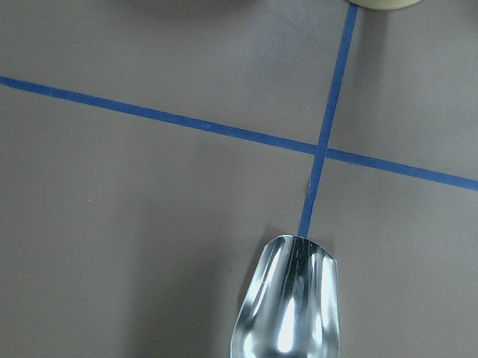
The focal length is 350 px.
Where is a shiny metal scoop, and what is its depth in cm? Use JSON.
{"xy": [287, 320], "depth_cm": 31.5}
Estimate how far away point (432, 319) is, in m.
0.339
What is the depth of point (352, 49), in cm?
35.5
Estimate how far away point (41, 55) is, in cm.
36.2
